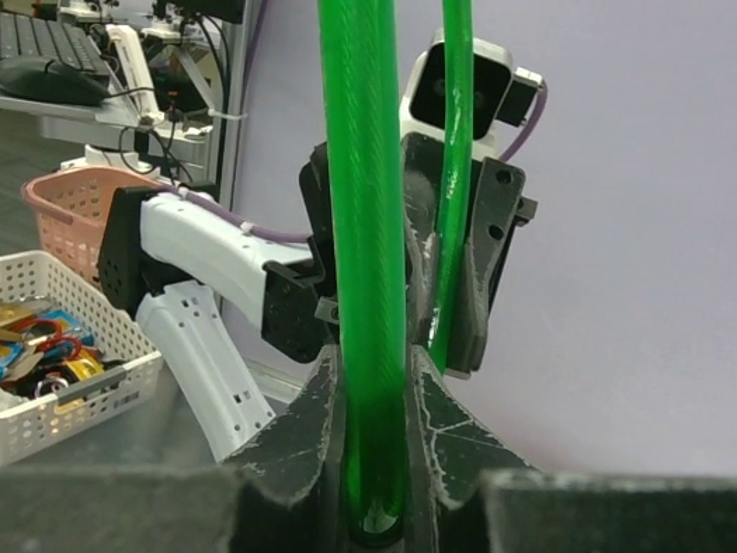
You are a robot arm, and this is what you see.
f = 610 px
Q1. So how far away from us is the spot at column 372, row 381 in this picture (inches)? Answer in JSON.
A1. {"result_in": 4.4}

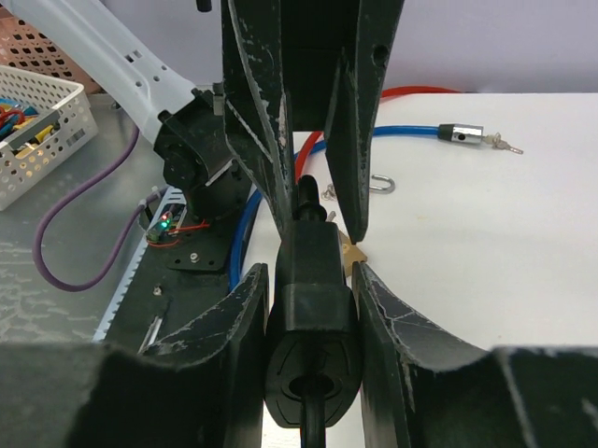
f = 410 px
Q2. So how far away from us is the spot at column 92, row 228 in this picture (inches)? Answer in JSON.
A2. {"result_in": 20.9}

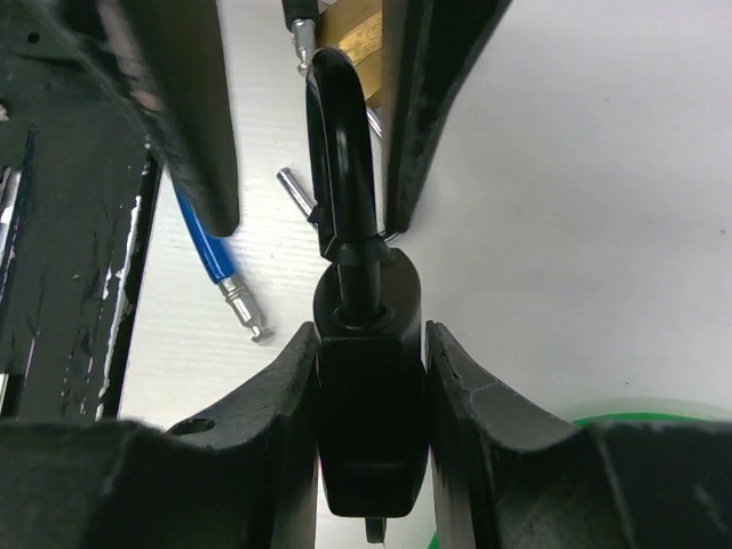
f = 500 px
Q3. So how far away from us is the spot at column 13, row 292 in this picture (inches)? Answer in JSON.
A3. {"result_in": 9.4}

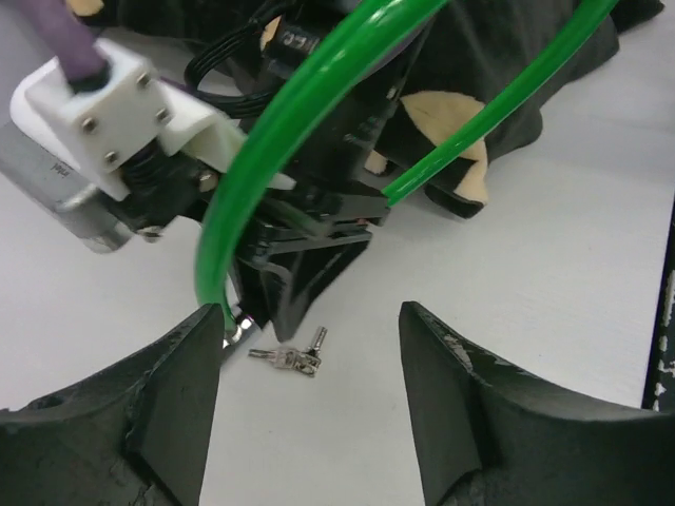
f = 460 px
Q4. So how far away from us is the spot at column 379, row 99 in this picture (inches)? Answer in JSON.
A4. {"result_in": 6.9}

